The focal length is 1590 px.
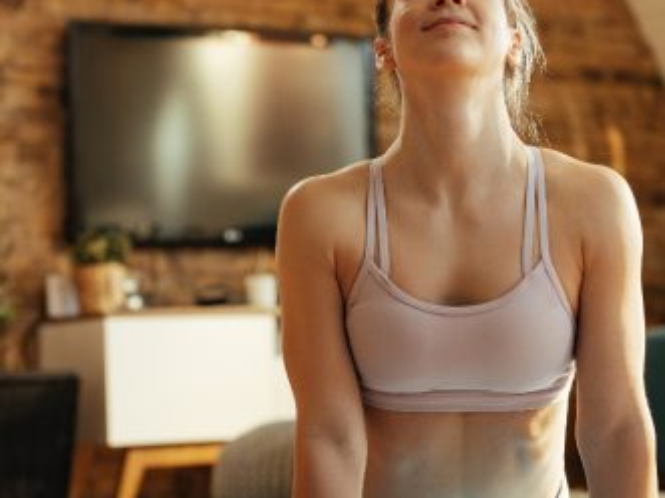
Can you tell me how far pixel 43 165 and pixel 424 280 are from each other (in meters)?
3.61

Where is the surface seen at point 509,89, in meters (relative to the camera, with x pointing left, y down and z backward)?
(-0.26, -0.23, -2.36)

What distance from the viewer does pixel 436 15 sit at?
205 centimetres

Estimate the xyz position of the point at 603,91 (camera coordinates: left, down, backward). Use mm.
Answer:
(-1137, -661, -6773)

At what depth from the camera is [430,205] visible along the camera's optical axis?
2.15 metres

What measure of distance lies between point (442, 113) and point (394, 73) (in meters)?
0.25

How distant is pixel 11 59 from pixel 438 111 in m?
3.61

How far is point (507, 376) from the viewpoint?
84.0 inches

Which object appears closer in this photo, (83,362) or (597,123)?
(83,362)

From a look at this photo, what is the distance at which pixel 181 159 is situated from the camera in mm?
5685

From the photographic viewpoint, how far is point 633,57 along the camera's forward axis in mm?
6903

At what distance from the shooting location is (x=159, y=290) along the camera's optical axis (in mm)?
5667

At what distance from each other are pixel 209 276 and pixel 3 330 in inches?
33.2

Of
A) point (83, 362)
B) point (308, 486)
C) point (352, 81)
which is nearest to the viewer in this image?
point (308, 486)

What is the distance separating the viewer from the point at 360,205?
2.14 metres

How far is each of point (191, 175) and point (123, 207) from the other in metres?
0.29

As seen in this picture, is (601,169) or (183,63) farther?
(183,63)

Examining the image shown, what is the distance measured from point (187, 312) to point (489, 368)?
306cm

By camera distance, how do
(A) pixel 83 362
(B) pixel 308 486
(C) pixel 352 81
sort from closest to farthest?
(B) pixel 308 486
(A) pixel 83 362
(C) pixel 352 81

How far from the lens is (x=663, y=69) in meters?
6.97

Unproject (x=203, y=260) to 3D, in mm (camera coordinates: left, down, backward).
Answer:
(467, 40, -5767)

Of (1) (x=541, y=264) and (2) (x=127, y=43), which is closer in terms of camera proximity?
(1) (x=541, y=264)

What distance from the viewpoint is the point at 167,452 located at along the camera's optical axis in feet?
16.8
